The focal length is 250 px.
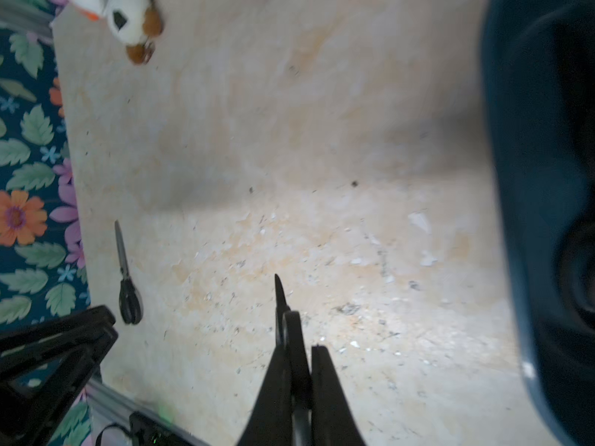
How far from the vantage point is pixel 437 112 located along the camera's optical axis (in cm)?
18.3

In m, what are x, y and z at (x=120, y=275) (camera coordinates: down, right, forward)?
(0.088, -0.317, 0.450)

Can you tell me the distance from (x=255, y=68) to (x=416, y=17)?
0.152 m

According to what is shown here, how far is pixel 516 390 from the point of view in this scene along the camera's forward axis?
0.179 metres

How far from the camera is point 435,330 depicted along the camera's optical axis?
20.0cm

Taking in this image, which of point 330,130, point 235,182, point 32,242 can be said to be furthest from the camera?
point 32,242

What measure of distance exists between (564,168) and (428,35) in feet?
0.396

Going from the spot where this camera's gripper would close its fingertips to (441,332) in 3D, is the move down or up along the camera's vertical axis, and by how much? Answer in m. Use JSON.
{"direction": "down", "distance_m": 0.031}

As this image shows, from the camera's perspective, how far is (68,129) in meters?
0.500

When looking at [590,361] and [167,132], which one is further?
[167,132]

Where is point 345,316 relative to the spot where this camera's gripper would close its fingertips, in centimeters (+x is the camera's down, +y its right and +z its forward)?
(3.3, 4.5, 14.2)

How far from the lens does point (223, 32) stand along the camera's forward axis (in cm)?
27.3

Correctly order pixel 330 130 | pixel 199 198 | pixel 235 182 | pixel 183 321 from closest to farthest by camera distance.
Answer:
pixel 330 130 → pixel 235 182 → pixel 199 198 → pixel 183 321

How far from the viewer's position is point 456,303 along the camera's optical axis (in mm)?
191

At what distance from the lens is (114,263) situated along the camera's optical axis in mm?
457

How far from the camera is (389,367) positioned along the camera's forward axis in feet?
0.731

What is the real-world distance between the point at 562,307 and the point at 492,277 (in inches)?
1.44

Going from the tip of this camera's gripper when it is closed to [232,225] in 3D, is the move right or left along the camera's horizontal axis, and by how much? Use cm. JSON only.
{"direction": "left", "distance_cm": 7.7}

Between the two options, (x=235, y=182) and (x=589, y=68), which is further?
(x=235, y=182)

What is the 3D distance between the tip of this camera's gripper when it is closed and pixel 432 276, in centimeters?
14.6

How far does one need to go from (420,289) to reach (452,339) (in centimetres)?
4.1

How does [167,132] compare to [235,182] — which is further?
[167,132]

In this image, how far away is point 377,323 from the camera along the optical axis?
224 millimetres

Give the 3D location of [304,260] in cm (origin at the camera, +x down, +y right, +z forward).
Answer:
(3.5, 0.8, 25.3)

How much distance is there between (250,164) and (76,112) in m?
0.452

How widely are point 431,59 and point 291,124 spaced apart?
0.123m

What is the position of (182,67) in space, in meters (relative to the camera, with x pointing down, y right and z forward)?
(-0.184, -0.145, 0.311)
